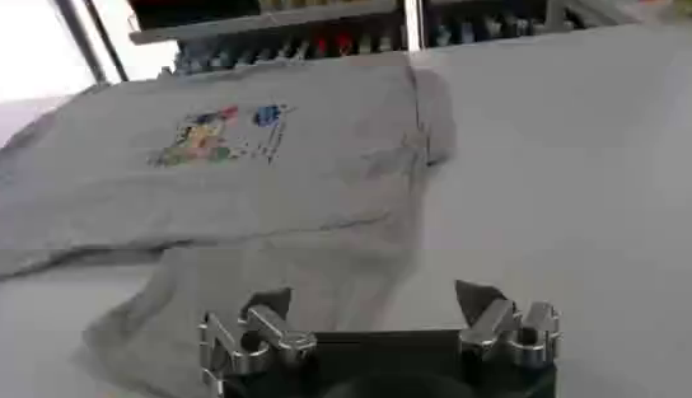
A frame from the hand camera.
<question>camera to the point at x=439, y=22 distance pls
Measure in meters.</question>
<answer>1.391 m</answer>
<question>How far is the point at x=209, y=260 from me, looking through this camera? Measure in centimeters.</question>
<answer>33.5 cm</answer>
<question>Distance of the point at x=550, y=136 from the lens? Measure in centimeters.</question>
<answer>40.3 cm</answer>
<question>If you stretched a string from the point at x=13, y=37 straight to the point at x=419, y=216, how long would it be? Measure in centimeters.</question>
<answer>264.0 cm</answer>
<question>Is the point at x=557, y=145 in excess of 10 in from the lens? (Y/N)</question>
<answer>Y</answer>
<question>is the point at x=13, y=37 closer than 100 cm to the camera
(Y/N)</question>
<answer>N</answer>
